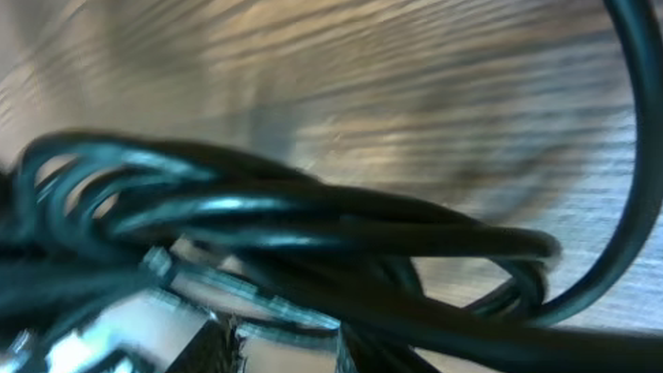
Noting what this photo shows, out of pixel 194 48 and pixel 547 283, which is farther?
pixel 194 48

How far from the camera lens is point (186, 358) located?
0.073 m

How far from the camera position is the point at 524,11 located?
96 mm

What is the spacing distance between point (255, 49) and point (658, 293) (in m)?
0.132

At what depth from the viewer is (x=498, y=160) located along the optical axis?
0.120 metres

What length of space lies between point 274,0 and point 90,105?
7.10 inches

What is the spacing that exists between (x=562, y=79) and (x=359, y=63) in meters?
0.052

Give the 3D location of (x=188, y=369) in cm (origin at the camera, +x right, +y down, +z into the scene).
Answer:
(-2.3, 2.9, 6.9)

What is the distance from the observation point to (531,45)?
99 mm

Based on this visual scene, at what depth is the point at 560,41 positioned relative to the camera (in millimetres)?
96

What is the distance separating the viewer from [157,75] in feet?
0.633

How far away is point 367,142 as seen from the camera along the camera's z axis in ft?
0.469

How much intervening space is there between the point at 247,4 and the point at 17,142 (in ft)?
1.348

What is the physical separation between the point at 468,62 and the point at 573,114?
0.026 m

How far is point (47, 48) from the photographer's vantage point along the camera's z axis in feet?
0.808

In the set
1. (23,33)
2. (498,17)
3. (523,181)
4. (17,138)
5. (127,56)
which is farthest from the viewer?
(17,138)

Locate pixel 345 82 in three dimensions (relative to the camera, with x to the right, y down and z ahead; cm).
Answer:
(0.4, -3.1, 13.4)

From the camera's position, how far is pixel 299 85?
0.146 m

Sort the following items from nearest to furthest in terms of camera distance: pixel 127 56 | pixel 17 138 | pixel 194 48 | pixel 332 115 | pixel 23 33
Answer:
pixel 332 115 < pixel 194 48 < pixel 127 56 < pixel 23 33 < pixel 17 138

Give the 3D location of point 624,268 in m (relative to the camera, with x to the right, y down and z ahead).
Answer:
(0.072, 0.020, 0.116)

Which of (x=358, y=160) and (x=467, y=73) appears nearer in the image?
(x=467, y=73)

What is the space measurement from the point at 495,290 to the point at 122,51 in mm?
186

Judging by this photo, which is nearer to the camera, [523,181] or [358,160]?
[523,181]
